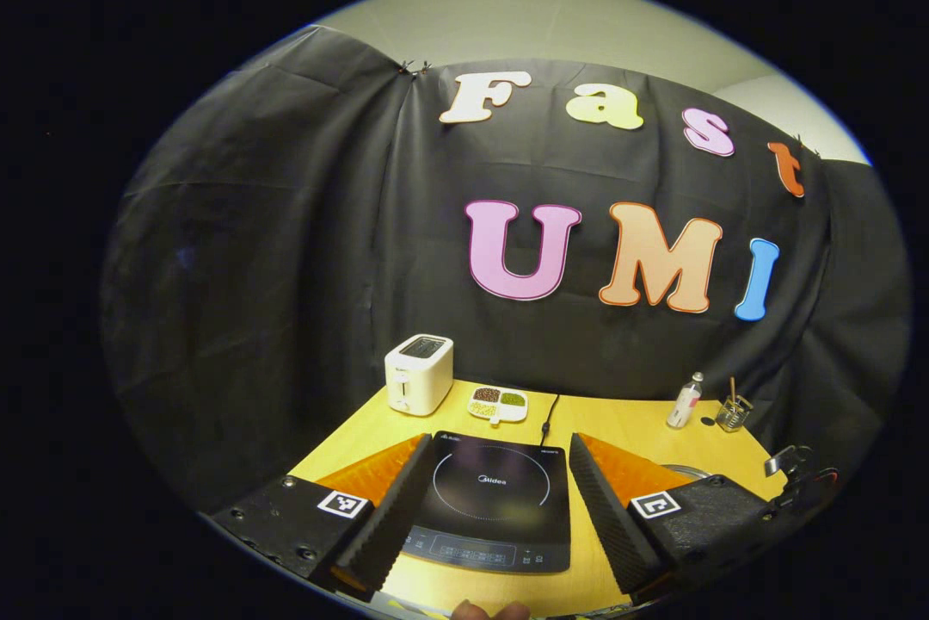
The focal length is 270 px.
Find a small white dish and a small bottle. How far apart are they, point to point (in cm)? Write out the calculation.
Small white dish: at (498, 403), depth ≈ 70.0 cm
Small bottle: at (685, 400), depth ≈ 57.6 cm
Difference in the image plane ≈ 49.5 cm
Depth difference = 70.0 − 57.6 = 12.4 cm
Straight-line distance = √(difference in the image plane² + depth difference²) = √(49.5² + 12.4²) = 51.0 cm
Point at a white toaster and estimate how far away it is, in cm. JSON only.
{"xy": [418, 374], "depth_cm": 57.2}
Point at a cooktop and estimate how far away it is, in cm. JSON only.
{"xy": [495, 508], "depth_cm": 32.3}
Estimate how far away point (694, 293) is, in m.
0.631
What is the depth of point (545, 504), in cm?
33.7
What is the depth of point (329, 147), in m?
0.499
